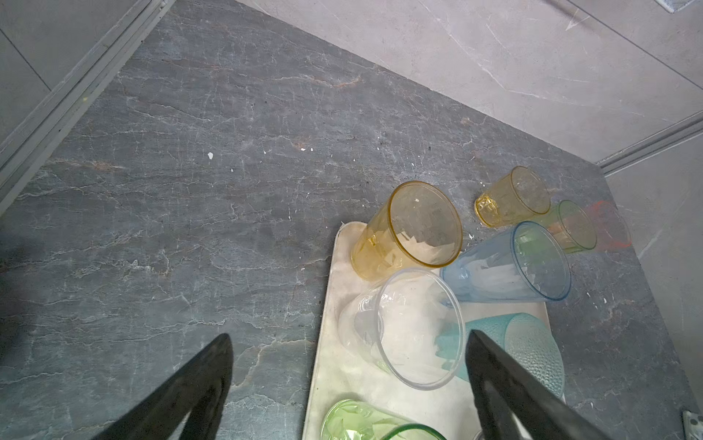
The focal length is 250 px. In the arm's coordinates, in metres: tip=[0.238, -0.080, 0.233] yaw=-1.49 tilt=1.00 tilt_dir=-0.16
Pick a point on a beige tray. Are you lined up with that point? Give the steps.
Beige tray: at (345, 378)
Spot straight below the gripper: (284, 349)
Offset right in the image ≈ 0.073 m
Offset up in the image ≈ -0.028 m
Image right, in the arm's axes = (cos(yaw), sin(yaw)) = (cos(-1.49), sin(-1.49)) = (0.081, -0.997)
Image up, in the arm's axes = (-sin(yaw), cos(yaw)) = (0.997, 0.081)
Move = offset right × image right + offset up × image up = 0.073 × (0.081, -0.997) + (-0.028) × (0.997, 0.081) = (-0.022, -0.075) m
New position = tip + move = (0.238, -0.080) + (-0.022, -0.075) = (0.216, -0.155) m
Length of the move = √((-0.022)² + (-0.075)²) = 0.078 m
Lined up (within 0.02 m)? 0.078 ≥ 0.02, so no
